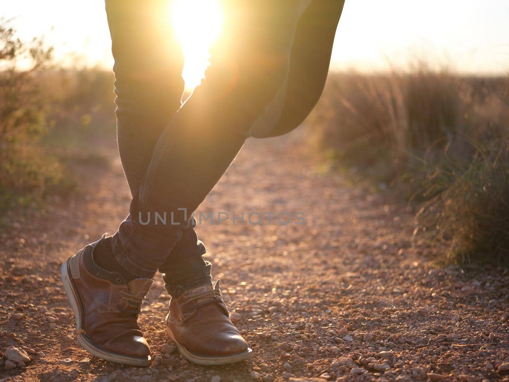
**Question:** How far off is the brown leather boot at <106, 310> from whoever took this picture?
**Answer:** Roughly 1.312 meters.

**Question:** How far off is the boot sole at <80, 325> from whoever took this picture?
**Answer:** Roughly 1.324 meters.

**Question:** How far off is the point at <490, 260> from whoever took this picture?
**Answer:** Roughly 1.724 meters.

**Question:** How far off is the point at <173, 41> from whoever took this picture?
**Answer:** Roughly 1.287 meters.

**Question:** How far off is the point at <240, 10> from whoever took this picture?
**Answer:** Roughly 1.142 meters.

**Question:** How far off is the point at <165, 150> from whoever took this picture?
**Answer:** Roughly 1.203 meters.

